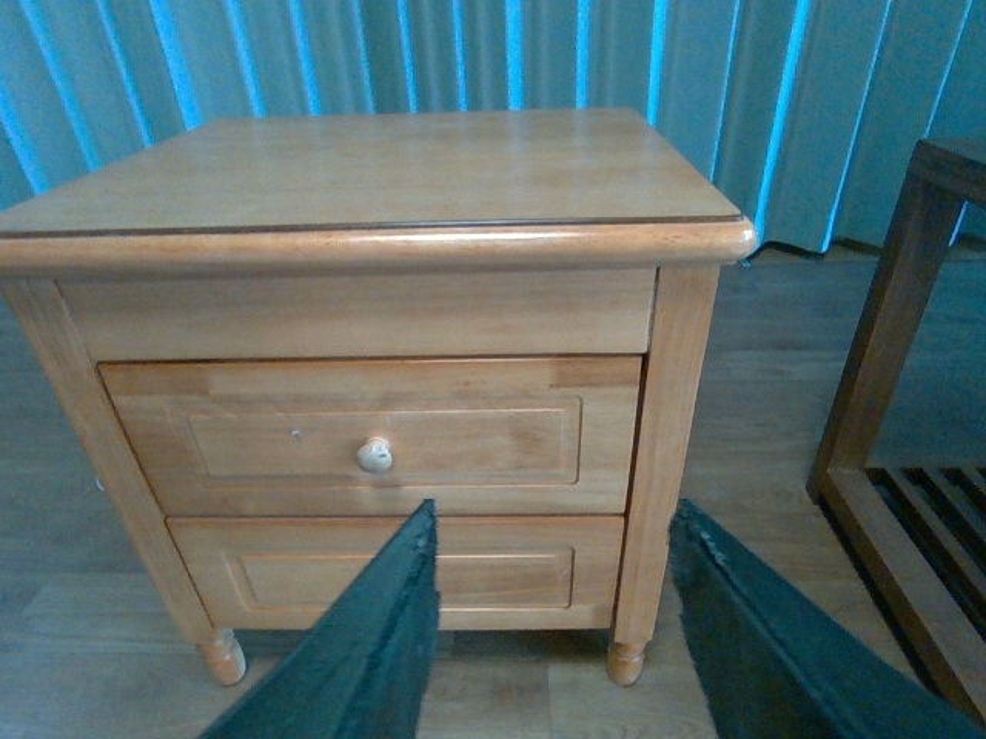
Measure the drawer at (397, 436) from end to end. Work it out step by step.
Actual size ≈ 36.7 cm
Edges: (130, 438), (634, 435)
Size in pixels = √((634 - 130)² + (438 - 435)²) = 504 px
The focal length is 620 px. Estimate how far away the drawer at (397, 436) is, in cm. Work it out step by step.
Distance = focal length × actual size / size in pixels = 620 × 36.7 / 504 = 45.1 cm
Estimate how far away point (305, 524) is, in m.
0.494
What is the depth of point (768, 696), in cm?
7.1
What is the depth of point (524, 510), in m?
0.482
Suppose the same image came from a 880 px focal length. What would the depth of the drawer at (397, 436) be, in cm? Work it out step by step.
Distance = focal length × actual size / size in pixels = 880 × 36.7 / 504 = 64.1 cm
